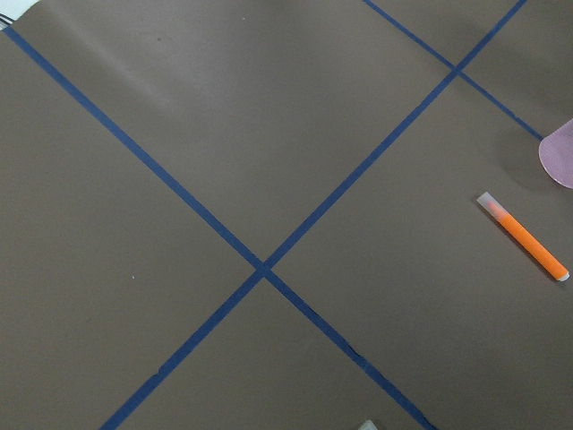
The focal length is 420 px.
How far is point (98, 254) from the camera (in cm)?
39.3
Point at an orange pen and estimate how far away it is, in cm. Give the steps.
Location: (486, 201)
Edge pixels: (481, 195), (566, 279)
Apparent span = √((566 − 481)² + (279 − 195)²) = 120 px
Real span ≈ 13.5 cm
Distance from the camera = focal length × real span ÷ apparent span = 420 × 13.5 ÷ 120 = 47.2 cm
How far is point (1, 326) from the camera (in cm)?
35.5
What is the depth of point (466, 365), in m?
0.425
